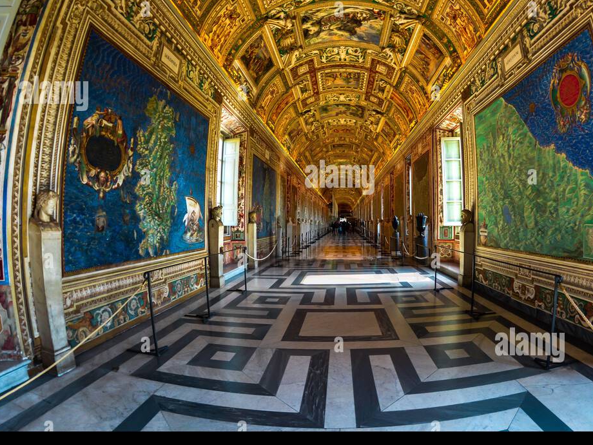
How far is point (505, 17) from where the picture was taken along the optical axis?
16.6ft

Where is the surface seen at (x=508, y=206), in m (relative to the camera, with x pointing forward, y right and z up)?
(5.48, 4.66, 0.36)

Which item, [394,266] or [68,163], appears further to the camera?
[394,266]

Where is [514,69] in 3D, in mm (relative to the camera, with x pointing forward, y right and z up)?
(5071, 4569, 3201)

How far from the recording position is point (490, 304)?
5.85 meters

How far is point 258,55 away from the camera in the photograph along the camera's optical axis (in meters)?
9.85

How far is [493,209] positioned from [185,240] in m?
7.39

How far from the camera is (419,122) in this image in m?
11.6

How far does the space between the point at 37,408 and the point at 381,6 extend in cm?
1081

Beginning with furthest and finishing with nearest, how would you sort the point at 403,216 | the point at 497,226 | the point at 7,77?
the point at 403,216, the point at 497,226, the point at 7,77

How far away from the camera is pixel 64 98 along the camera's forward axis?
428 cm

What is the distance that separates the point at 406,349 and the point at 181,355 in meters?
3.20

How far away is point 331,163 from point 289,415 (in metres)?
28.6

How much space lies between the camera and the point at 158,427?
2.81 m

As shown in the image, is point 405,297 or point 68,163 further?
point 405,297

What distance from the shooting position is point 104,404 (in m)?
3.29

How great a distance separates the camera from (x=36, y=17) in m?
4.00

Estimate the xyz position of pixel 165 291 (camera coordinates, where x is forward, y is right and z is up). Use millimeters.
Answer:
(6560, -2626, -1411)

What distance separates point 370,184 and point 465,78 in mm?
19956

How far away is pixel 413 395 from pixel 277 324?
3.00 metres

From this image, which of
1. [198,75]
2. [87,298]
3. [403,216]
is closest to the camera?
[87,298]

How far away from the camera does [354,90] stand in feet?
46.7

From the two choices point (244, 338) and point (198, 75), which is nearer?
point (244, 338)
